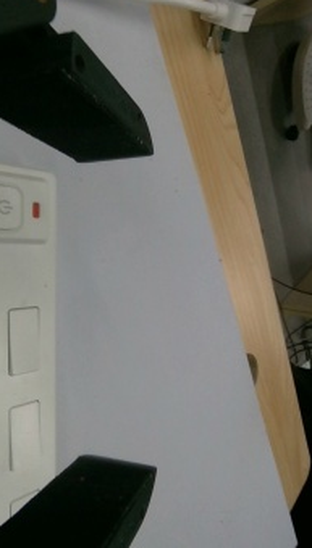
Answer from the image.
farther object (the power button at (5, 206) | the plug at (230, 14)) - The plug.
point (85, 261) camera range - 20 cm.
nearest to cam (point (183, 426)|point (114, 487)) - Point (114, 487).
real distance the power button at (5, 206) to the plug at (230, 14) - 24 cm.
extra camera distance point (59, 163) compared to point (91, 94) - 12 cm.
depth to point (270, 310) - 39 cm.
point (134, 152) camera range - 9 cm.
